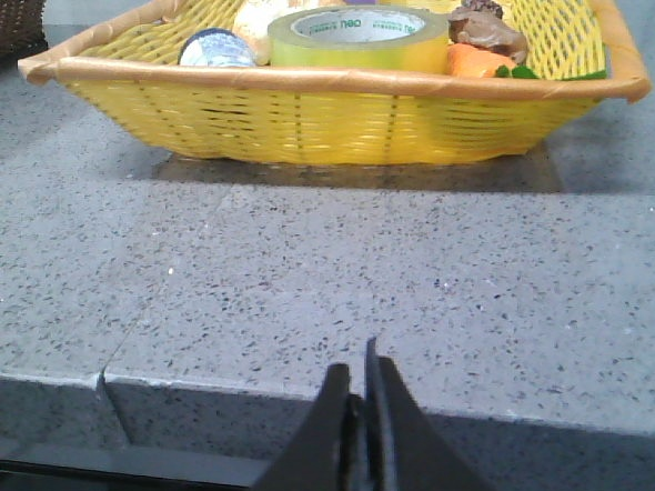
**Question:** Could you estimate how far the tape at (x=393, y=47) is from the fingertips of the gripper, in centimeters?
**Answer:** 23.3

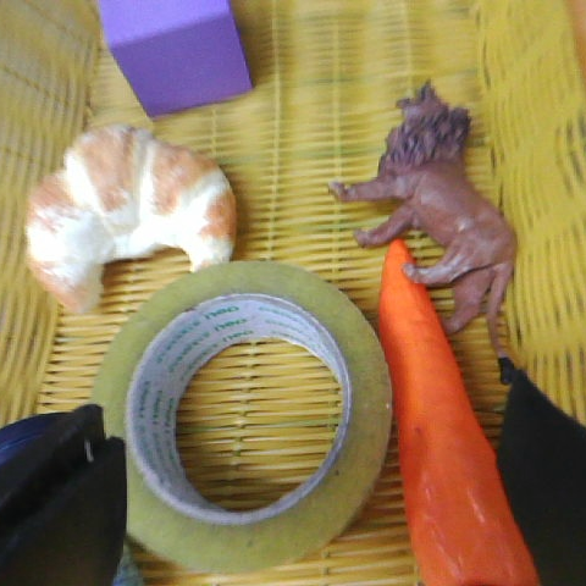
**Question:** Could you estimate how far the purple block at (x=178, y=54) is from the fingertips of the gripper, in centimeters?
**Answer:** 22.9

